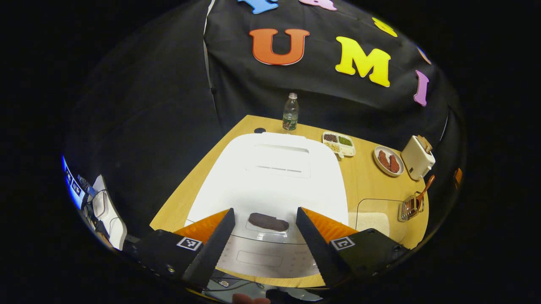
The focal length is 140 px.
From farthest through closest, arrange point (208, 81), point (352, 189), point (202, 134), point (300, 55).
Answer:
1. point (202, 134)
2. point (208, 81)
3. point (300, 55)
4. point (352, 189)

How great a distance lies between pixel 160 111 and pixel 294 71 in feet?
2.44

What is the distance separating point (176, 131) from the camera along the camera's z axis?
0.64 metres

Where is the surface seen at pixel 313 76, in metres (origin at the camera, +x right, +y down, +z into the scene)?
(0.226, -0.460, 0.562)

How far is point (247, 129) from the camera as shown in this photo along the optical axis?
62.0 cm

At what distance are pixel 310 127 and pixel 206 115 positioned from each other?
645 mm

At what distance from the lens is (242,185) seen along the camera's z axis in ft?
0.64

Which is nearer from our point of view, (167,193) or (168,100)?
(168,100)

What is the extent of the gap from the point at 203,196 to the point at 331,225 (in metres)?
0.17

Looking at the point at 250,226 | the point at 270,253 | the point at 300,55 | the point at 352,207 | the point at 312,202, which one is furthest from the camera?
the point at 300,55

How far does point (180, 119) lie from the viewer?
631 millimetres

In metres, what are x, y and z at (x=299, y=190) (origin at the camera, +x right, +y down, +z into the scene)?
(0.042, 0.060, 0.189)

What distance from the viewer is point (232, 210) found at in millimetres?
147

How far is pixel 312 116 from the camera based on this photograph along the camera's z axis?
718 mm

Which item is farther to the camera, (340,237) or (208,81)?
(208,81)

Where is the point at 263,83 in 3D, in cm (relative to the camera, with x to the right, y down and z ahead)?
(-3.6, -44.5, 65.4)

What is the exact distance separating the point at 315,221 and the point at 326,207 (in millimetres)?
62

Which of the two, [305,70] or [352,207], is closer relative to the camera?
[352,207]

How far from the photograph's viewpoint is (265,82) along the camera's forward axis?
64.7 cm

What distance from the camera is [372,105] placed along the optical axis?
1.791 ft

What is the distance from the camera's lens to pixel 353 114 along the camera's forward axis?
2.079 ft

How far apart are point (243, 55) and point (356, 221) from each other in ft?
3.15

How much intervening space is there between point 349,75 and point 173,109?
96.9 cm
